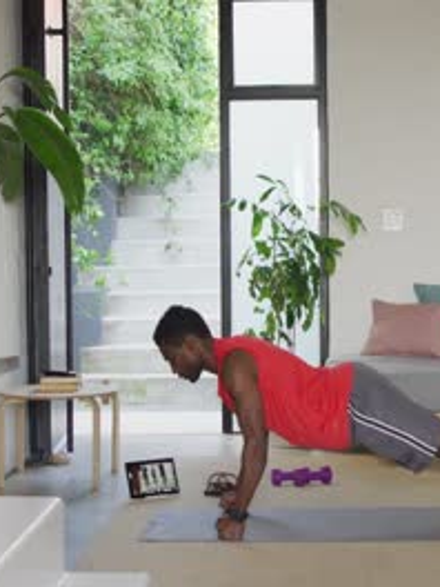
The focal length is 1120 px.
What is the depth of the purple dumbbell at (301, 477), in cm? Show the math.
Opposite edges: (270, 478), (333, 474)
Actual size ≈ 29.5 cm
Size in the image = √((333 - 270)² + (478 - 474)²) = 63 px
Depth = focal length × actual size / size in the image = 1120 × 29.5 / 63 = 524.4 cm
